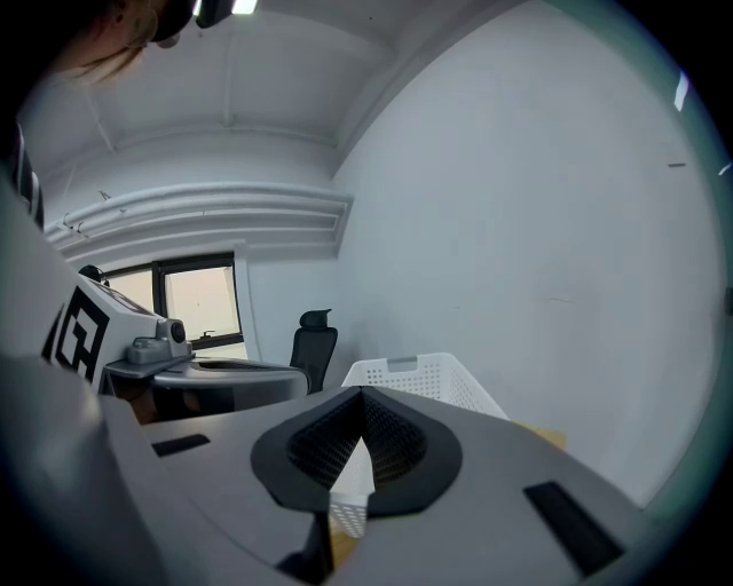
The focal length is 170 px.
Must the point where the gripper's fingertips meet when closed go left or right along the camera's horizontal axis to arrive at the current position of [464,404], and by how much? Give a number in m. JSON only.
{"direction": "right", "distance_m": 0.216}

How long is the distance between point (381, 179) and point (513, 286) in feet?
3.604

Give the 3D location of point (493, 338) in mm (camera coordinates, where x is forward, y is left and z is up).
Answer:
(655, -566, -167)

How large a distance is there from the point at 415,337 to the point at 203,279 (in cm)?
206.3

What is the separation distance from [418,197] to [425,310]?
0.658 m

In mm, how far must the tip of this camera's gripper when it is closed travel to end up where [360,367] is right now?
364

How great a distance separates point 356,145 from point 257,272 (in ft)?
4.997

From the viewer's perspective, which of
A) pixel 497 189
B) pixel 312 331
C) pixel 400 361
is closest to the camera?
pixel 400 361

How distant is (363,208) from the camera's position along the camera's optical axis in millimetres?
1361

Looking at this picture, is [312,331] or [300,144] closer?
[312,331]

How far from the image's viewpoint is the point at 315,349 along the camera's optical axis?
1.227 m

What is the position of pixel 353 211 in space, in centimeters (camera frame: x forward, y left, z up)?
(149.2, 10.1, 82.1)

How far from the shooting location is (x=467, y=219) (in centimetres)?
68.4

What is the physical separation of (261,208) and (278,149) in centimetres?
90.1

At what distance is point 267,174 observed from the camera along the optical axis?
1.436m

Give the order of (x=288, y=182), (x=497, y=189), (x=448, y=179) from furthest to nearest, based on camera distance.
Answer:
(x=288, y=182), (x=448, y=179), (x=497, y=189)

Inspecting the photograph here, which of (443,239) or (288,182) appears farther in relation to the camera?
(288,182)

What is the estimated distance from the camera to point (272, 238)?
1.569m

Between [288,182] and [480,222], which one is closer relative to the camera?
[480,222]

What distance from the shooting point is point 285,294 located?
5.301ft

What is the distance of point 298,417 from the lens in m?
0.066

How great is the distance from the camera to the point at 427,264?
36.14 inches

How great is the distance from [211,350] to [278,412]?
205.7 cm

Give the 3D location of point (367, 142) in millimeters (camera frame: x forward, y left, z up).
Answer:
(1182, -23, 1347)

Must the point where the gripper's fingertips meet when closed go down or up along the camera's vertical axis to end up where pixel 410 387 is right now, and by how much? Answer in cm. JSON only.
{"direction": "down", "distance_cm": 18.0}

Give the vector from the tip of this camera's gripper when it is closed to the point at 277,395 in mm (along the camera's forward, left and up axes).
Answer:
(-2, 53, -13)

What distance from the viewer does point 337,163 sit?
1.837 meters
